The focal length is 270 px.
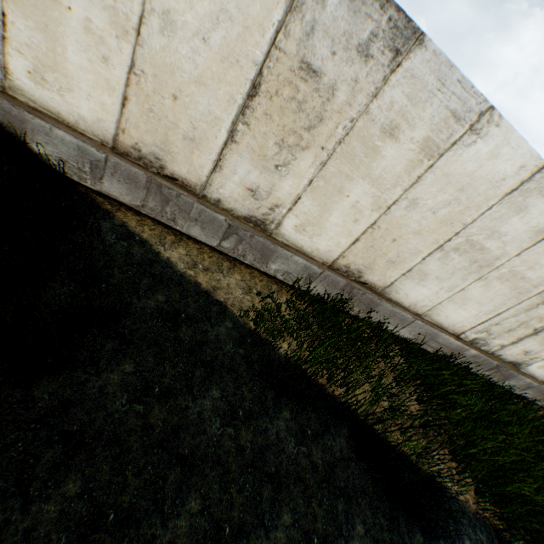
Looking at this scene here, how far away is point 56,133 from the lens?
3471 mm

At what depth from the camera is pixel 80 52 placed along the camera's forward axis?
295 cm

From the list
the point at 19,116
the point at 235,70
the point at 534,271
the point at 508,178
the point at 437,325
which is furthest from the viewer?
the point at 437,325

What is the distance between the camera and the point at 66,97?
3236 millimetres

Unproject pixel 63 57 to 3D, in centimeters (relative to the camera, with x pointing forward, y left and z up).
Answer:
(298, 229, 235)

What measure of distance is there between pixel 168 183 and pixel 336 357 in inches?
147

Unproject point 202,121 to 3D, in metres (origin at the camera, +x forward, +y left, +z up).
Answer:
(3.36, 0.86, 1.86)

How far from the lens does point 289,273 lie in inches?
194

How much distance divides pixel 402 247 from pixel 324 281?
4.69 ft

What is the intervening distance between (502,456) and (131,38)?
829 centimetres

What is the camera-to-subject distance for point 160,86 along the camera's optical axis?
10.3ft

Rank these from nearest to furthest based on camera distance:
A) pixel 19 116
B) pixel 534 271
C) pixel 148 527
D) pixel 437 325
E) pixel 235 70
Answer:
pixel 148 527
pixel 235 70
pixel 19 116
pixel 534 271
pixel 437 325

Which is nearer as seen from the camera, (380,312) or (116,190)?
(116,190)

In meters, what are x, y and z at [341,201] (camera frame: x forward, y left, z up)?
(4.00, -1.02, 1.03)

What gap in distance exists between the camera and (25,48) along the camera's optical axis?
295 centimetres

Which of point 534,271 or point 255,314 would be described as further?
point 534,271

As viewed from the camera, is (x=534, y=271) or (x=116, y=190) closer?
(x=116, y=190)

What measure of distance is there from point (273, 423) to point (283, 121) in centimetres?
370

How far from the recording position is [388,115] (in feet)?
10.6

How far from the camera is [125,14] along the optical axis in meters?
2.74

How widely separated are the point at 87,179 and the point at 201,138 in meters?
1.80

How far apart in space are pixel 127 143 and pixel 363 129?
9.95 feet

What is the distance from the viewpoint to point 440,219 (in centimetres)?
414
